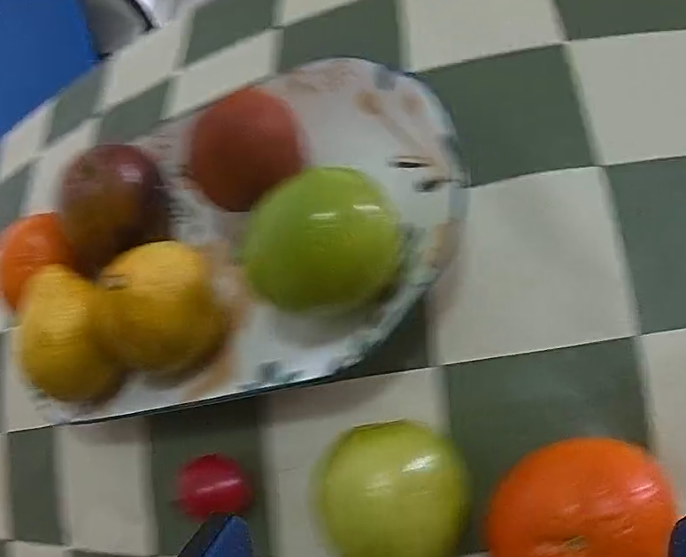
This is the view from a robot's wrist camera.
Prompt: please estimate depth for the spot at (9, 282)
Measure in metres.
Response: About 0.270 m.

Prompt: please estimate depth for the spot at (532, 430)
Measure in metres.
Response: About 0.189 m.

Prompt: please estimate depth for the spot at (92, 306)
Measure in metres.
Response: About 0.242 m.

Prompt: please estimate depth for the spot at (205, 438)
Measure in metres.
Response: About 0.250 m.

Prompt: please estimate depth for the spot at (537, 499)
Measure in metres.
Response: About 0.145 m.

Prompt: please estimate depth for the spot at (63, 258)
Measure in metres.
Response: About 0.275 m.

